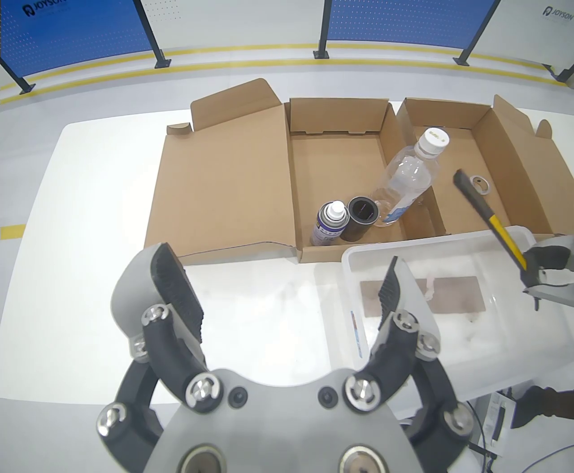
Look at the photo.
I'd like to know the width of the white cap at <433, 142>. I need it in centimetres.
3.5 cm

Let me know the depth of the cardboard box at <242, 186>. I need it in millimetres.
375 mm

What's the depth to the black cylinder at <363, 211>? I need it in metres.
0.340 m

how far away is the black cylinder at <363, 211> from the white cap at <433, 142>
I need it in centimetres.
13.0 cm

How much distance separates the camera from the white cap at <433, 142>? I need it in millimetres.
235 mm

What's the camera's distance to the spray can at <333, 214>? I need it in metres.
0.289 m

